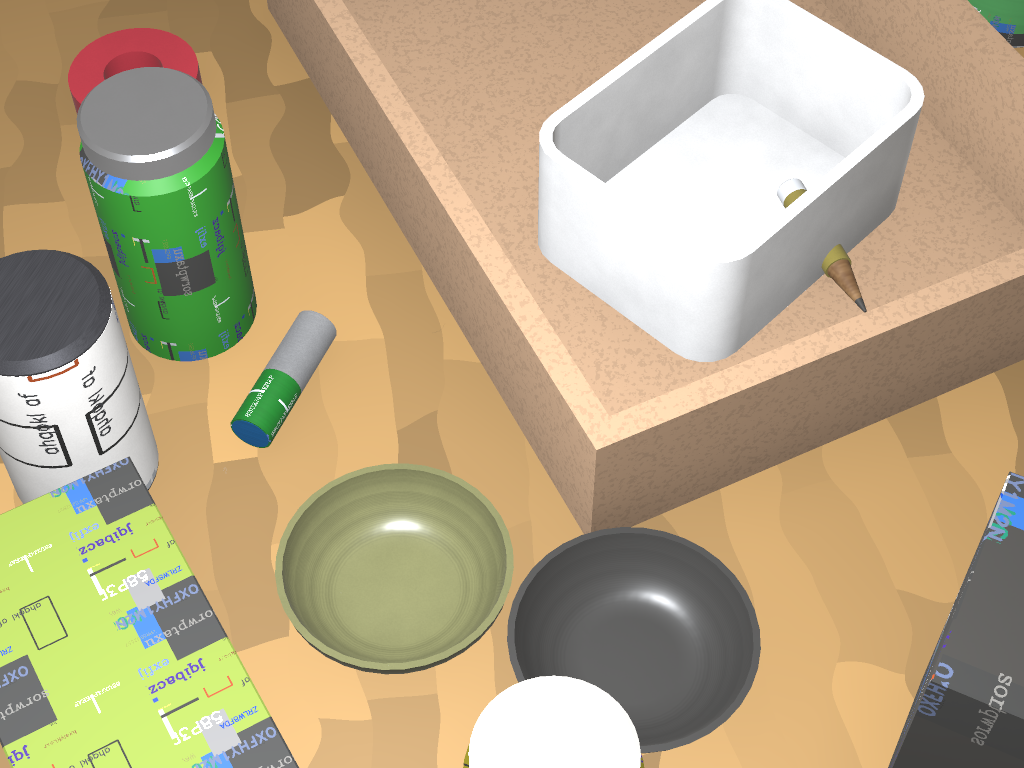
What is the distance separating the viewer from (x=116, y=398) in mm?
714

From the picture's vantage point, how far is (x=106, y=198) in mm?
731

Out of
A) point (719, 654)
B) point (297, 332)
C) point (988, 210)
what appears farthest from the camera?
point (988, 210)

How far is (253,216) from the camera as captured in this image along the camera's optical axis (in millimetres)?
879

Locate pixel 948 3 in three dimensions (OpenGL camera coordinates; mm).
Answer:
(223, 194, -865)

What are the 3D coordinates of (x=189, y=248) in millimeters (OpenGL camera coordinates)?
(-144, 60, -754)

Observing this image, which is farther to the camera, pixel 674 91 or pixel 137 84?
pixel 674 91

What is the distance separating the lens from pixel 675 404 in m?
0.714

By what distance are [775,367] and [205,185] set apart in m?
0.258

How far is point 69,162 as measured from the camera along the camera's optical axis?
90.3 cm

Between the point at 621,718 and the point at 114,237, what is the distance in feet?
1.050

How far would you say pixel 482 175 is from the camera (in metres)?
0.892

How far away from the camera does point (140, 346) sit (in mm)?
829

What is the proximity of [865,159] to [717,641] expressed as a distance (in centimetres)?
24.3

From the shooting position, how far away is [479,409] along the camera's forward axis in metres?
0.805

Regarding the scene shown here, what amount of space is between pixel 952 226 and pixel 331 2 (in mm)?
338

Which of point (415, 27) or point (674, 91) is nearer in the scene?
point (674, 91)

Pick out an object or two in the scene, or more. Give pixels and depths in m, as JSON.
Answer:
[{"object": "jar", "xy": [168, 211], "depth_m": 0.732}, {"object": "bowl", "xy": [394, 568], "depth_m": 0.749}]
